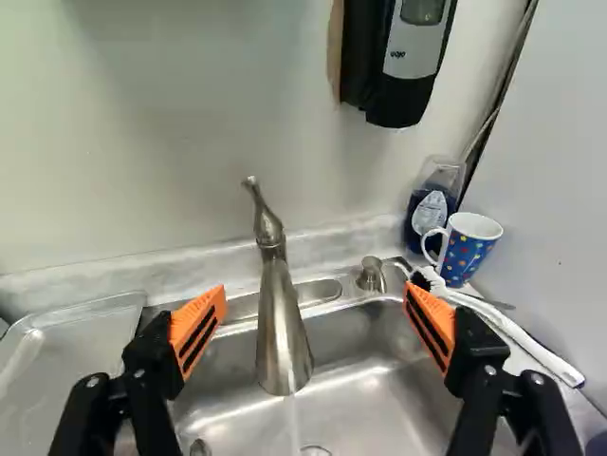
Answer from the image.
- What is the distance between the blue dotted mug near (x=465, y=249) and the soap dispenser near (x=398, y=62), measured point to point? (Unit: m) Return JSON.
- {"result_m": 0.322}
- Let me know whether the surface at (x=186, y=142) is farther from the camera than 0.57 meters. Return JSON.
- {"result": false}
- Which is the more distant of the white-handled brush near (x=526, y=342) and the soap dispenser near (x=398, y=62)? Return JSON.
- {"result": "white-handled brush"}
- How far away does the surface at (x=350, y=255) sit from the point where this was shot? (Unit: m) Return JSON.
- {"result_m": 0.544}
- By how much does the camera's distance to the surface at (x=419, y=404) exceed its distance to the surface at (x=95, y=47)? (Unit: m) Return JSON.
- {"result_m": 0.211}
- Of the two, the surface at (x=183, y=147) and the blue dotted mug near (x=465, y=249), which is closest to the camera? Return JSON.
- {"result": "surface at (x=183, y=147)"}
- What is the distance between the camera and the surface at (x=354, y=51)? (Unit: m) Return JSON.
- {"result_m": 0.302}
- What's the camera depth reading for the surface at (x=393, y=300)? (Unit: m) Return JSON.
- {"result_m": 0.462}
